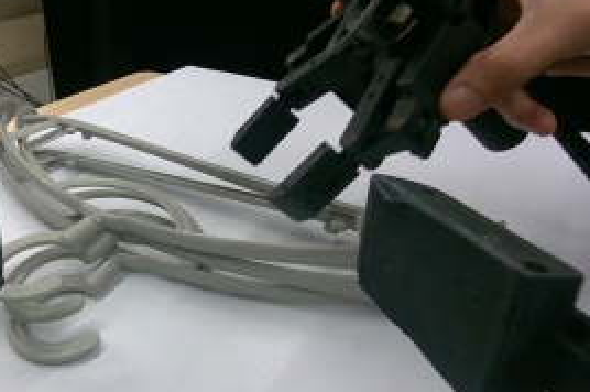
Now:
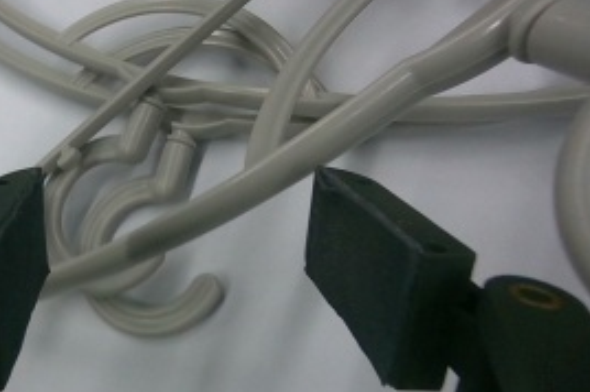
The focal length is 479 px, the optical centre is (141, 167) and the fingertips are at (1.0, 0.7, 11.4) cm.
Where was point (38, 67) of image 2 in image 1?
[47, 211]
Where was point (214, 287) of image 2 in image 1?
[95, 339]
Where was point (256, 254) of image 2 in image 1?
[134, 326]
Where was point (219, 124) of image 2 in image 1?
[140, 257]
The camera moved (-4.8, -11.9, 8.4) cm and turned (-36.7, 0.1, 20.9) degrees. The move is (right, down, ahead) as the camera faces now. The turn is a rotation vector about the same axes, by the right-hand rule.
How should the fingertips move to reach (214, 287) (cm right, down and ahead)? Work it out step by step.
In image 1: (95, 339)
Lens distortion: small
Without the rotation = (95, 339) rotated by (36.7, -0.1, -20.9) degrees = (102, 33)
Parallax in y = 33 - 287 = -254 px
Pixels from centre = 33 - 167 = -134 px
Depth = (focal length * move down - pixels from centre * move ahead) / parallax = (479 * (-11.9) - (-134) * 8.4) / (-254) = (-5700.1 - (-1125.6)) / (-254) = -4574.5 / (-254) = 18.0 cm
Right of the camera = (x - centre x) * depth / focal length = (214 - 141) * 18.0 / 479 = 2.7 cm
Down from the camera = (y - centre y) * depth / focal length = (287 - 167) * 18.0 / 479 = 4.5 cm
Offset = (right, down, depth) - fingertips = (2.7, 4.5, 18.0) - (1.0, 0.7, 11.4) = (1.7, 3.8, 6.6) cm
If I closed now, would that point be between the fingertips? no
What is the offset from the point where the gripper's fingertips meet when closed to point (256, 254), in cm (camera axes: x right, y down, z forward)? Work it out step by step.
In image 1: (134, 326)
Lens distortion: small
Without the rotation = (134, 326) rotated by (36.7, -0.1, -20.9) degrees = (133, 7)
Parallax in y = 7 - 254 = -247 px
Pixels from centre = 7 - 167 = -160 px
Depth = (focal length * move down - pixels from centre * move ahead) / parallax = (479 * (-11.9) - (-160) * 8.4) / (-247) = (-5700.1 - (-1344)) / (-247) = -4356.1 / (-247) = 17.6 cm
Right of the camera = (x - centre x) * depth / focal length = (256 - 141) * 17.6 / 479 = 4.2 cm
Down from the camera = (y - centre y) * depth / focal length = (254 - 167) * 17.6 / 479 = 3.2 cm
Offset = (right, down, depth) - fingertips = (4.2, 3.2, 17.6) - (1.0, 0.7, 11.4) = (3.2, 2.5, 6.2) cm
If I closed now, would that point be between the fingertips? no
